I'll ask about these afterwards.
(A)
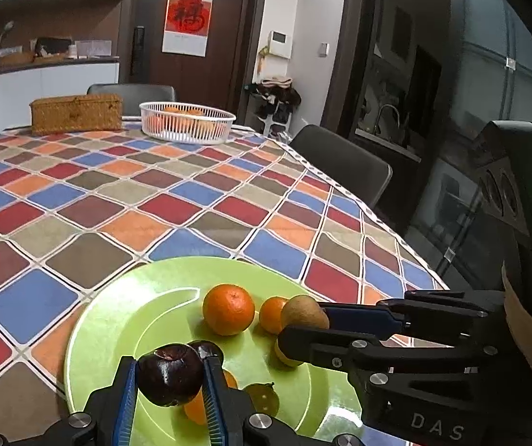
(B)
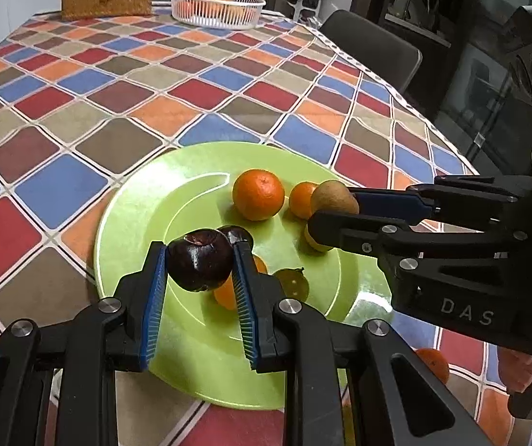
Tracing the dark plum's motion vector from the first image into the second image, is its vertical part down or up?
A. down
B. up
B. up
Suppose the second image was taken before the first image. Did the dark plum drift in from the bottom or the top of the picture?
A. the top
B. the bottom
A. the top
